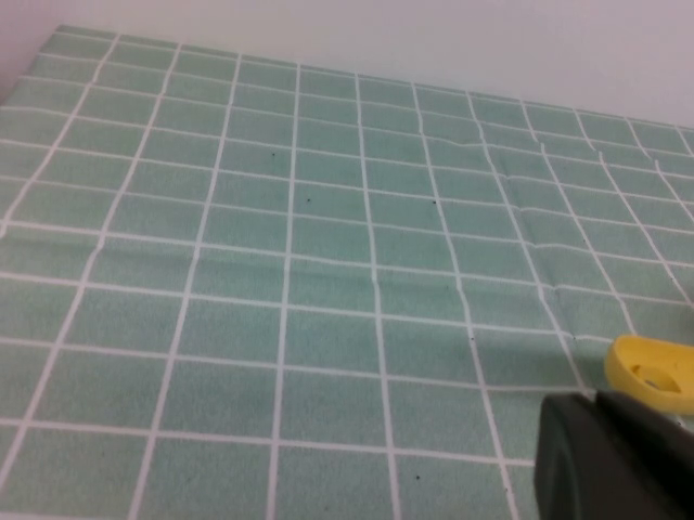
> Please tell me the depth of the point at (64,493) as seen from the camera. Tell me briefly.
235 mm or so.
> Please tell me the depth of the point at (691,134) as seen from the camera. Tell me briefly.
609 mm or so.
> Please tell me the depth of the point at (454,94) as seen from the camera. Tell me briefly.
573 mm or so.
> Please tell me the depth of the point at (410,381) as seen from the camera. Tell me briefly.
309 mm or so.
